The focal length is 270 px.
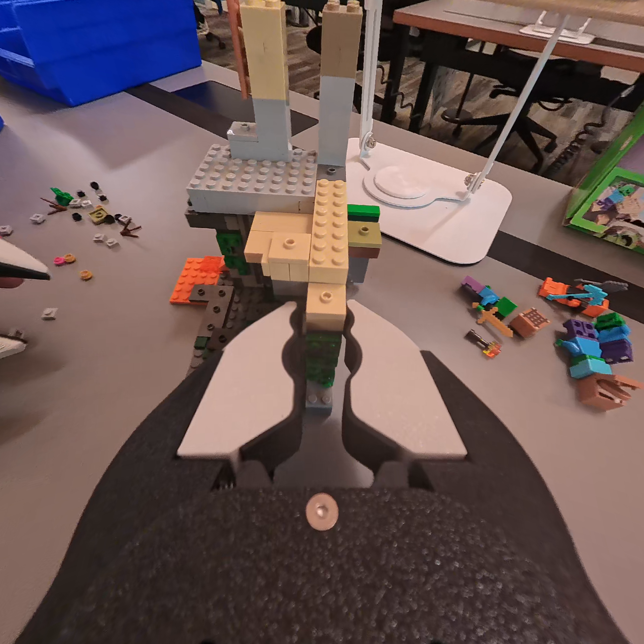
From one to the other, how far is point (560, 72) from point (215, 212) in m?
1.665

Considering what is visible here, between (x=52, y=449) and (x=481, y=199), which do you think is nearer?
(x=52, y=449)

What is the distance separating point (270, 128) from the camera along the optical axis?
0.455 feet

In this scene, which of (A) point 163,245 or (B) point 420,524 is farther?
(A) point 163,245

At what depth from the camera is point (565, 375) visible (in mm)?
192

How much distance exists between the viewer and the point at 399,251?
0.848 feet

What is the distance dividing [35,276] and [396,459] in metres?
0.187

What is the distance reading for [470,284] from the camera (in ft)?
0.722

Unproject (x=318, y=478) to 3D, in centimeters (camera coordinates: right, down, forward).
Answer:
(-0.2, 8.8, 15.2)

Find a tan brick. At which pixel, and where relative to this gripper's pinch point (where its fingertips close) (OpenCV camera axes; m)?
(325, 307), offset (0.001, 0.002, -0.034)

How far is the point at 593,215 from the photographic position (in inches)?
10.38

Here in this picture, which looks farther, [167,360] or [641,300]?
[641,300]

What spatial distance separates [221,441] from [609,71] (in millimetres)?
1860

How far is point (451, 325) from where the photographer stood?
21.3 cm

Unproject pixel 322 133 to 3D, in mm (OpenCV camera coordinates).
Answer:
(0, -98, 141)

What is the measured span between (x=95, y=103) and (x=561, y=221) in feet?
2.170

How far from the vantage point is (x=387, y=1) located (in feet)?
4.239

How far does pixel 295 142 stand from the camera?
0.373 meters
